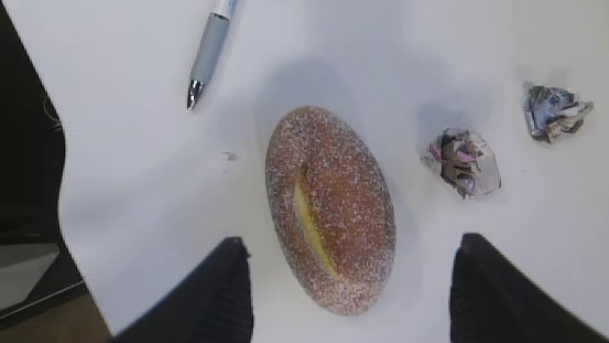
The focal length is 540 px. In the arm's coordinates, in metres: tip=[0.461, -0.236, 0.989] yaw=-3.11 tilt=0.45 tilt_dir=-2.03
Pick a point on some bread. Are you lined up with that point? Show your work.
Bread: pixel (332, 207)
Going straight down, the gripper lands at: (275, 178)
Offset right in the picture ≈ 0.026 m
Offset up in the picture ≈ -0.014 m
Picture right, in the arm's axes = (cos(yaw), sin(yaw)) = (cos(-3.11), sin(-3.11)) = (-1.000, -0.032)
Picture up, in the arm's axes = (-sin(yaw), cos(yaw)) = (0.032, -1.000)
Move = offset right × picture right + offset up × picture up = 0.026 × (-1.000, -0.032) + (-0.014) × (0.032, -1.000) = (-0.026, 0.013) m
Goal = tip + move = (0.461, -0.236) + (-0.026, 0.013) = (0.435, -0.223) m
Length of the move = √((-0.026)² + 0.013²) = 0.029 m
Lined up (within 0.02 m)? 0.029 ≥ 0.02, so no
